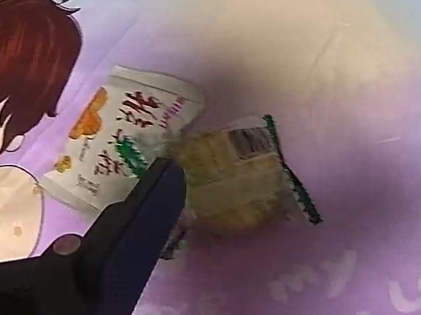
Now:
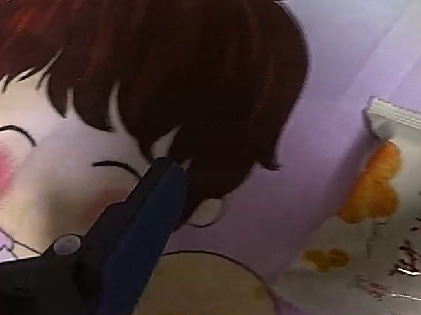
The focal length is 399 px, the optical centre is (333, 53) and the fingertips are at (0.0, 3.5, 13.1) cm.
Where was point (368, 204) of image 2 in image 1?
[83, 126]
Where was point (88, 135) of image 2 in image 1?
out of view
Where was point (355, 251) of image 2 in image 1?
[75, 157]
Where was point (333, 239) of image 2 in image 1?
[65, 150]
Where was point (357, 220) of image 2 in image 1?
[76, 137]
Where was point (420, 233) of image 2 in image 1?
[113, 145]
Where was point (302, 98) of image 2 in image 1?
[73, 72]
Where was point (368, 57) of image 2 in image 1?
[119, 39]
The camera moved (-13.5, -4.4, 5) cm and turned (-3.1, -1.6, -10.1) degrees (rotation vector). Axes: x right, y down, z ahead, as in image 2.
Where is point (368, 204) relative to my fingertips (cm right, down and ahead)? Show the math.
In image 1: (83, 126)
Lens distortion: too large to triangulate
Estimated depth ≈ 12.2 cm
Right of the camera ≈ 1.1 cm
Down from the camera ≈ 4.9 cm
Offset = (right, down, depth) − fingertips = (1.1, 4.9, 12.2) − (0.0, 3.5, 13.1) = (1.1, 1.4, -0.9) cm
Is that point where the fingertips would close? maybe
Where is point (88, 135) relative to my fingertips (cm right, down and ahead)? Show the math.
In image 1: out of view, so can't triangulate
Estimated depth ≈ 11.9 cm
Right of the camera ≈ -8.6 cm
Down from the camera ≈ 2.9 cm
Offset = (right, down, depth) − fingertips = (-8.6, 2.9, 11.9) − (0.0, 3.5, 13.1) = (-8.6, -0.6, -1.2) cm
Is that point where the fingertips would close? no
